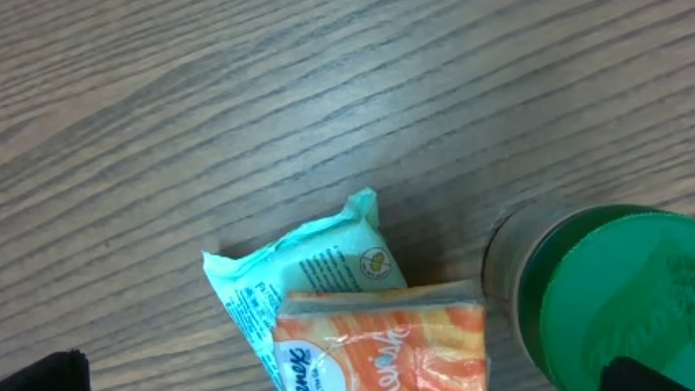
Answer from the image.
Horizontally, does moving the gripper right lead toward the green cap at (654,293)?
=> yes
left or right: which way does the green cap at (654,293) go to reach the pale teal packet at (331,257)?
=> left
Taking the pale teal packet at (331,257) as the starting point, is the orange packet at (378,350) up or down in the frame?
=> down
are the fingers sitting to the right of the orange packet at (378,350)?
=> no
